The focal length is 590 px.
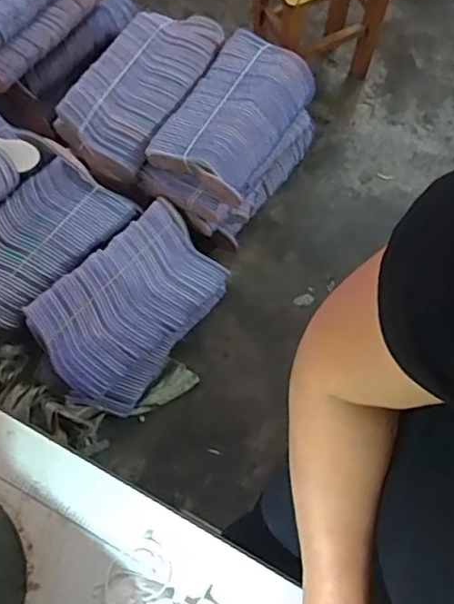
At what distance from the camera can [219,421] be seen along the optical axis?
4.710 feet

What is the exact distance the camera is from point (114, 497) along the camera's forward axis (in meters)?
0.66

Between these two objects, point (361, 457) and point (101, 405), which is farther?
point (101, 405)

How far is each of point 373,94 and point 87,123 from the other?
85.7cm

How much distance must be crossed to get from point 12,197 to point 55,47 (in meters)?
0.44

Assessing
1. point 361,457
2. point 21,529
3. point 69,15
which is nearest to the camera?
point 361,457

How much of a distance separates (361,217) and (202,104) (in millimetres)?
537

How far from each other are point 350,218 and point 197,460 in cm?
75.6

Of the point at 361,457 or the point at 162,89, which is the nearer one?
the point at 361,457

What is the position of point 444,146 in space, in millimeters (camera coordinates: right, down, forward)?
(626, -440, 1698)

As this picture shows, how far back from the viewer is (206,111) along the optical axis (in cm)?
132.7

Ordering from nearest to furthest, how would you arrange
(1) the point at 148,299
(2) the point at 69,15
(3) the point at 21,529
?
(3) the point at 21,529, (1) the point at 148,299, (2) the point at 69,15

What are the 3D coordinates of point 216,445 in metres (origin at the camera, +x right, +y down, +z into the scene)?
(-0.024, 0.353, 1.414)

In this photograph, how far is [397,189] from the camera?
63.94 inches

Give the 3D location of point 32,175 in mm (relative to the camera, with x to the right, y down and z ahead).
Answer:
(-440, -282, 1367)

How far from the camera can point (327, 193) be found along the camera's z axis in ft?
5.37

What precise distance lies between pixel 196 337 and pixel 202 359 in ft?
0.19

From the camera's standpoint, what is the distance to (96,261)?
1.27m

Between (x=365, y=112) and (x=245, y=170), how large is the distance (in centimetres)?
58.6

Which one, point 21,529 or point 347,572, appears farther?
point 21,529

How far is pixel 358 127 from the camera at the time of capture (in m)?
1.70

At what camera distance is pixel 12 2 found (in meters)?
1.44

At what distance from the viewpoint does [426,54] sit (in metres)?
1.80
